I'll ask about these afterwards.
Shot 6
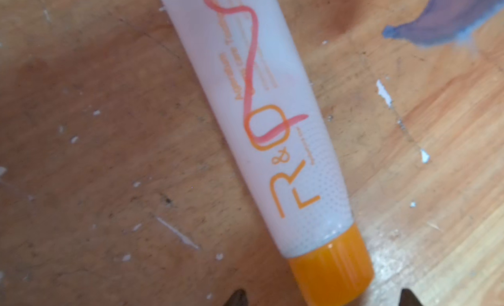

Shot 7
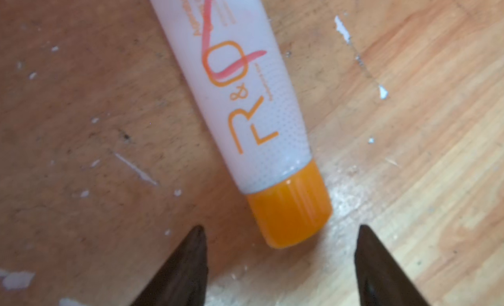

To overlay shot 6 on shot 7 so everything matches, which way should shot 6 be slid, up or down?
up
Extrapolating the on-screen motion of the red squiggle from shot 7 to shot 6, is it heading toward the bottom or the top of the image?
the bottom
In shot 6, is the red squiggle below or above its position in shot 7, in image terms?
below
